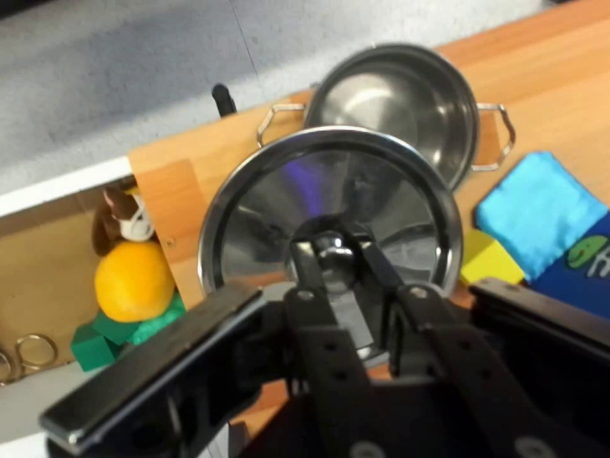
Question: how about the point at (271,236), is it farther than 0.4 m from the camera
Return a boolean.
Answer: False

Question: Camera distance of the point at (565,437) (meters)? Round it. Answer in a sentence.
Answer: The camera is separated from the point at (565,437) by 0.08 m.

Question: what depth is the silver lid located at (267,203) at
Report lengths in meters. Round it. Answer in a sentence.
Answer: In camera coordinates, the silver lid located at (267,203) has a depth of 0.17 m.

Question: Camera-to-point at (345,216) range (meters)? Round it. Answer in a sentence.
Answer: The depth of the point at (345,216) is 0.18 m.

